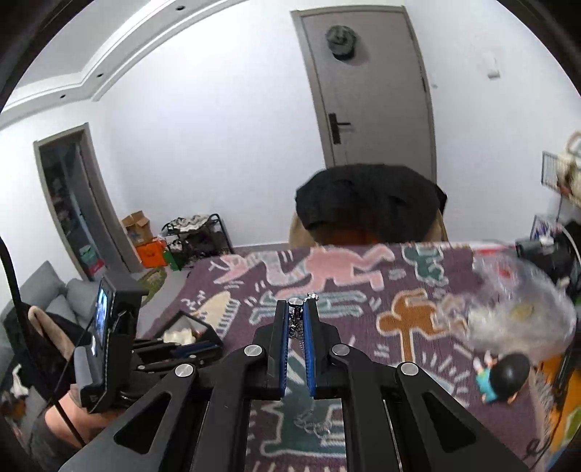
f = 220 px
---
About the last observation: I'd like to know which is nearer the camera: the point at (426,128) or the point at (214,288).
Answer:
the point at (214,288)
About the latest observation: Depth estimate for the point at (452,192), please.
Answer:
1.22 meters
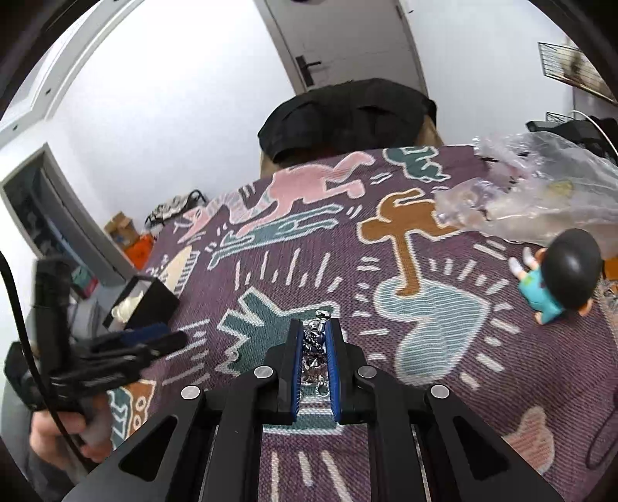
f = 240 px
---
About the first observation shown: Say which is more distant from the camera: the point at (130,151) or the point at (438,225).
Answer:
the point at (130,151)
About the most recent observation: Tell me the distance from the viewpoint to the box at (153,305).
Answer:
0.29 meters
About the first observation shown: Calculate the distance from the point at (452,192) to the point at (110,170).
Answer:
3.38 meters
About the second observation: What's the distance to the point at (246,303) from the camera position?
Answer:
0.28 meters
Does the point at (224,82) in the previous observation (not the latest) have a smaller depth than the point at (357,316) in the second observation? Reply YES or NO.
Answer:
NO
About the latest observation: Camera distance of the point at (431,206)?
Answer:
0.29 meters
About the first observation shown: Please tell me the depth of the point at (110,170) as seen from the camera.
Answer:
1.86 meters
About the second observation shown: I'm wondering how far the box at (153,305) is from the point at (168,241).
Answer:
0.29 meters
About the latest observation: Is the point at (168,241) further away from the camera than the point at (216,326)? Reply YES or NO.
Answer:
YES
